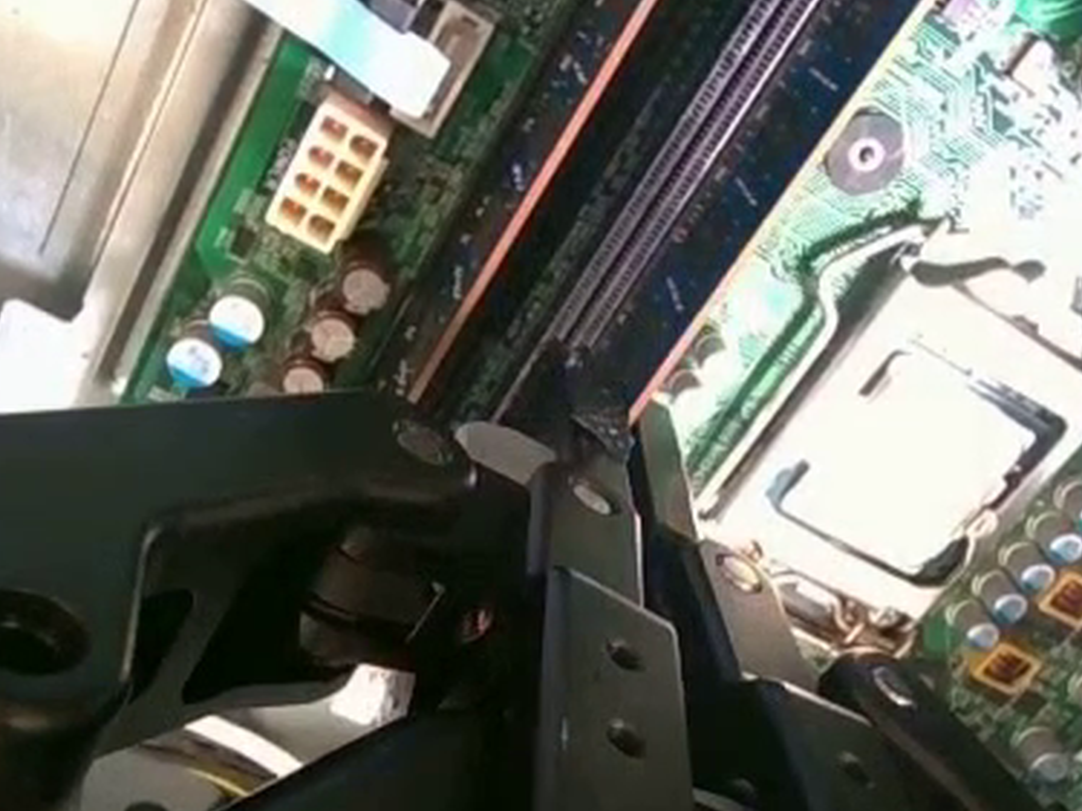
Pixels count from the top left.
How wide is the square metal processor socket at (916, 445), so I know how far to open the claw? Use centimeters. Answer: Just about 5.5 centimetres.
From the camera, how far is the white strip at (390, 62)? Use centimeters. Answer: Depth: 13.7 centimetres.
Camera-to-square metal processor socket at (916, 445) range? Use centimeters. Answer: Its depth is about 19.0 centimetres.
